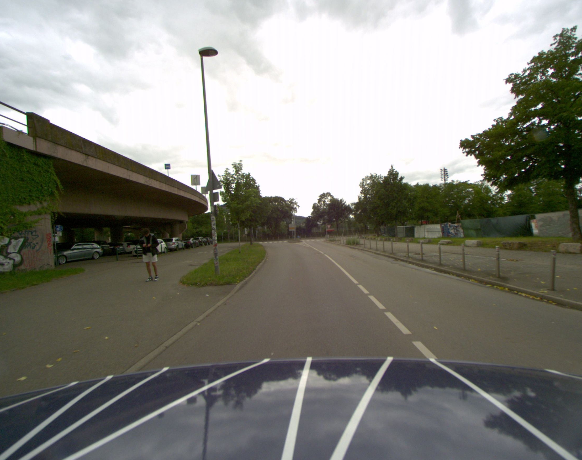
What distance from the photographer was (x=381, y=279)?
8015mm

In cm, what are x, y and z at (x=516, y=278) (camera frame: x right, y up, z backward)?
(674, -143, -655)

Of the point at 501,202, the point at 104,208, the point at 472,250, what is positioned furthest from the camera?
the point at 501,202

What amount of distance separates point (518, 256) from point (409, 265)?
5381 millimetres

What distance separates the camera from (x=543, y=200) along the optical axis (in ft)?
172

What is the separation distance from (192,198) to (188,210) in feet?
56.8

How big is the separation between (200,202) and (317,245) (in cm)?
1903

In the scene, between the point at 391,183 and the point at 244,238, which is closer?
the point at 391,183

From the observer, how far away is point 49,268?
12177 millimetres

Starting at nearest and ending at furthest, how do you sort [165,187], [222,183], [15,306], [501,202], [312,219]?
[15,306] < [222,183] < [165,187] < [501,202] < [312,219]

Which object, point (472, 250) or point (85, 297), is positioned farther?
point (472, 250)

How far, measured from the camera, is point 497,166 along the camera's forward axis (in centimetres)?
1090

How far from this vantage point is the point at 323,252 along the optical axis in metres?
19.4

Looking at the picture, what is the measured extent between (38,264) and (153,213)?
1964cm

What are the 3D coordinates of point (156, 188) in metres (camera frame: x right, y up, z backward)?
(-11.78, 3.68, -22.42)

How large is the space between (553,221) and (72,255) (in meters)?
33.8

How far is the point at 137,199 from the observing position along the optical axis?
26.9m

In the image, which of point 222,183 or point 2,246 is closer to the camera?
point 2,246

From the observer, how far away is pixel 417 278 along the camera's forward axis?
310 inches

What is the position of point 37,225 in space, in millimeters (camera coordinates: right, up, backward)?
(-11319, 178, -11755)

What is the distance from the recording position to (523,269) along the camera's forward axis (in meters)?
7.71

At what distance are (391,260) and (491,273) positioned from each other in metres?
5.55

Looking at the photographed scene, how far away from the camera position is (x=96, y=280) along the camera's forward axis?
10440 millimetres
